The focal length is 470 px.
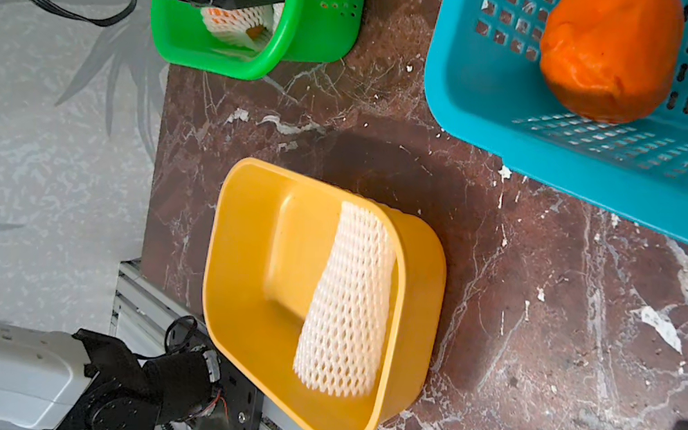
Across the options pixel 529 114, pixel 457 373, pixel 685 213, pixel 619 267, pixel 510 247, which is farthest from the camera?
pixel 457 373

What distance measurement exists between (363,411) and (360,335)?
0.05 metres

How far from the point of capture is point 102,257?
31.86 inches

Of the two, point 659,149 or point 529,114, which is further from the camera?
point 529,114

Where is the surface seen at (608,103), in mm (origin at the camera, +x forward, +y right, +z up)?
(209, 132, 52)

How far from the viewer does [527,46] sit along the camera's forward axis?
0.25m

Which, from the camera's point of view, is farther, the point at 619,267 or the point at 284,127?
the point at 284,127

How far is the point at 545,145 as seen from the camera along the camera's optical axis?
186 millimetres

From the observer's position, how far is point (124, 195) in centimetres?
80.7

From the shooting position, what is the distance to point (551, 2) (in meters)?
0.24

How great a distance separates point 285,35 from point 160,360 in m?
0.36

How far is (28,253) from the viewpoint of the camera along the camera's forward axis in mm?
755

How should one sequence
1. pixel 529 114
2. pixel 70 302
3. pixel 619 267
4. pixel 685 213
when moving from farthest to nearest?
pixel 70 302 > pixel 619 267 > pixel 529 114 > pixel 685 213

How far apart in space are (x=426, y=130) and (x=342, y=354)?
173mm

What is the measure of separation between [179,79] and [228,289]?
347 millimetres

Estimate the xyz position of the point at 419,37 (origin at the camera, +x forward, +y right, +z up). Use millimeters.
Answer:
(377, 64, 139)

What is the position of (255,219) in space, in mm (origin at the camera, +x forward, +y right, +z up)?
(489, -81, -2)

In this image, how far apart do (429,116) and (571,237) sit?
14.7 centimetres

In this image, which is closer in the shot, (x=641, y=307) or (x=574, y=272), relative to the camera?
(x=641, y=307)

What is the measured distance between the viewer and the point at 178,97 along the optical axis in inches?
28.00

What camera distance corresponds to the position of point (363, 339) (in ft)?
1.19

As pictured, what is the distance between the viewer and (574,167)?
0.577 feet

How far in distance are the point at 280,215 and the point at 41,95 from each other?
0.43m
